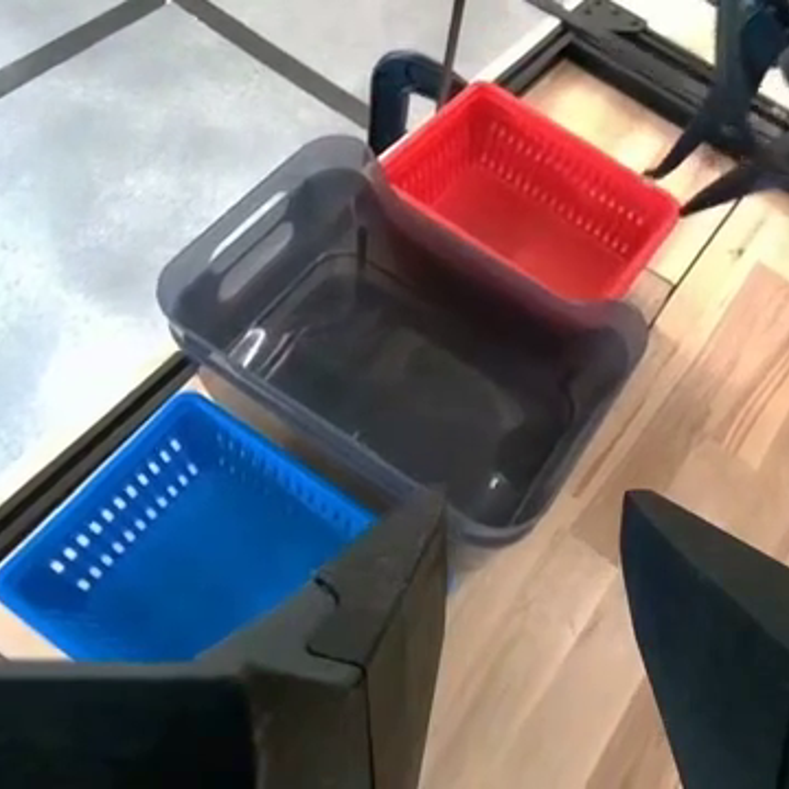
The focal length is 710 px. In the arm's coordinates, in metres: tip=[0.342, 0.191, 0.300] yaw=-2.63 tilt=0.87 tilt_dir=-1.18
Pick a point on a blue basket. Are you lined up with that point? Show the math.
Blue basket: at (202, 524)
Where the gripper would land if it went straight down: (418, 721)
Gap right in the picture: about -0.118 m
Gap up in the picture: about 0.086 m
Picture right, in the arm's axes = (cos(yaw), sin(yaw)) = (cos(-2.63), sin(-2.63)) = (-0.872, -0.490)
Picture up, in the arm's axes = (-sin(yaw), cos(yaw)) = (0.490, -0.872)
Move = gap right * picture right + gap up * picture up = -0.118 * (-0.872, -0.490) + 0.086 * (0.490, -0.872) = (0.145, -0.017) m
Goal = tip + move = (0.342, 0.191) + (0.145, -0.017) = (0.487, 0.174) m
Distance to move = sqrt(0.145^2 + (-0.017)^2) = 0.146 m
Lined up (within 0.02 m)? 0.146 >= 0.02, so no
